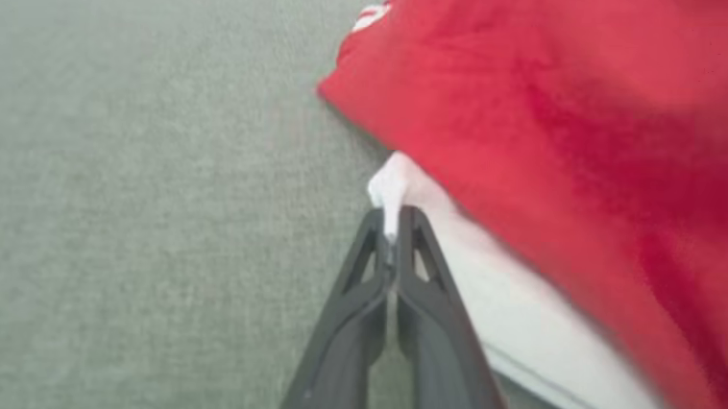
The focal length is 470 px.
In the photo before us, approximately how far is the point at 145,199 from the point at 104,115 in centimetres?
4.7

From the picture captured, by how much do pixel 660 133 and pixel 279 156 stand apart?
0.355ft

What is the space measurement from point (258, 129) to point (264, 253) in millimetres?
53

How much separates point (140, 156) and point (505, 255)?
115 mm

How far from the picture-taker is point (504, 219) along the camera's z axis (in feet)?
0.415

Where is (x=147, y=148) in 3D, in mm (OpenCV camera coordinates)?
(-69, -18, 152)

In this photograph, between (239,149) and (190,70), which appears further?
(190,70)

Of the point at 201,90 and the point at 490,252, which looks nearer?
the point at 490,252

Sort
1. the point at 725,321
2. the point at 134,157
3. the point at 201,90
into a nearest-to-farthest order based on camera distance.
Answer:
the point at 725,321 → the point at 134,157 → the point at 201,90

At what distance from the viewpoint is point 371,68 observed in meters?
0.156

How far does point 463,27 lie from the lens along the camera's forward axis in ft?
0.478

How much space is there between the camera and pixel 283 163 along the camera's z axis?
0.491 ft

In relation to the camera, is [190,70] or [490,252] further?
[190,70]

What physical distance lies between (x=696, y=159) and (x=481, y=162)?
54 millimetres

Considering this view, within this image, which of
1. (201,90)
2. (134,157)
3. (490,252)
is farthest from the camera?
(201,90)

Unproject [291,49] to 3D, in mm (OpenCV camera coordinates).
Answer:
(-31, -66, 202)

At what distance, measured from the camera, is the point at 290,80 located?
0.601ft

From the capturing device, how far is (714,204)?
0.347ft

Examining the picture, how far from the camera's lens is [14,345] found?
0.107m

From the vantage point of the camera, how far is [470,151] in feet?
0.453

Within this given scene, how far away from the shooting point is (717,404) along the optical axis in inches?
3.81

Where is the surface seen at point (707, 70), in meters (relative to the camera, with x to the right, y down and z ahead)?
(0.084, -0.033, 0.109)

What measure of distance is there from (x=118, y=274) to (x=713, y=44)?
0.161 m
